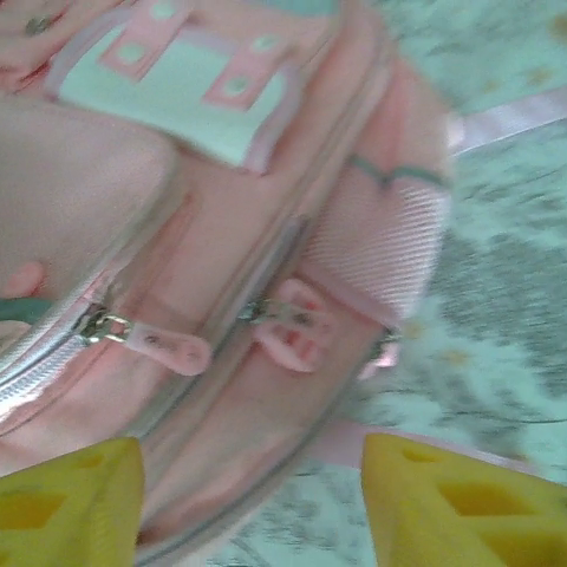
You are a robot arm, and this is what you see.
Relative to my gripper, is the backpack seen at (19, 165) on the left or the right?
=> left
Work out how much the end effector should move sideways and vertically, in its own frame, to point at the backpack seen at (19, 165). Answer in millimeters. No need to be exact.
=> 100 mm left, then 33 mm up
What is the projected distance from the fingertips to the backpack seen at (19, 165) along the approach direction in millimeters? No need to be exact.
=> about 134 mm
